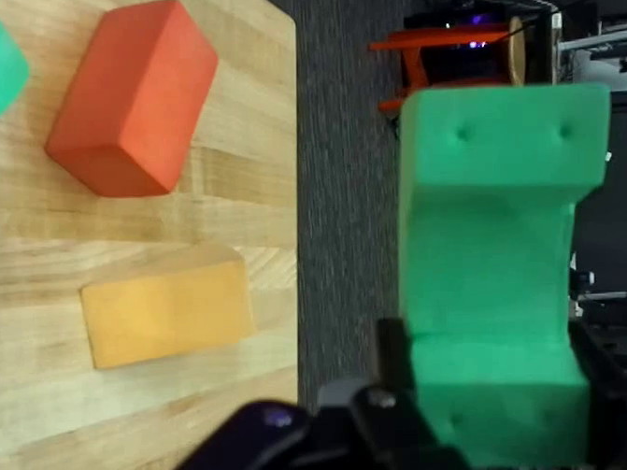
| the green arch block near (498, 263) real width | 3.8cm |
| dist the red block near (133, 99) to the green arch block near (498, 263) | 17.0cm |
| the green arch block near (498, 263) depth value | 15.1cm |
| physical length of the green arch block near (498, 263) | 7.9cm |
